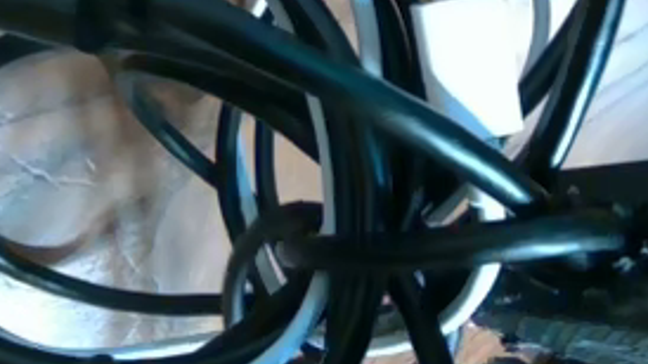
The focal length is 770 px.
Operator: camera to the point at (296, 17) distance pls
Robot: ~4.2 inches
Operator: What's the 3D distance the point at (81, 24) to the point at (296, 17)?
Robot: ~1.2 inches
Operator: Straight-line distance, the point at (303, 213) to the point at (216, 237)?
Robot: ~3.4 inches
Operator: How far off is the point at (81, 24) from whoever took this picture?
Robot: ~3.5 inches
Operator: Find which of the point at (303, 213) and the point at (216, 237) lies farther from the camera.
Robot: the point at (216, 237)
Operator: Which one is closer up, the point at (67, 332) or the point at (351, 147)?
Robot: the point at (351, 147)
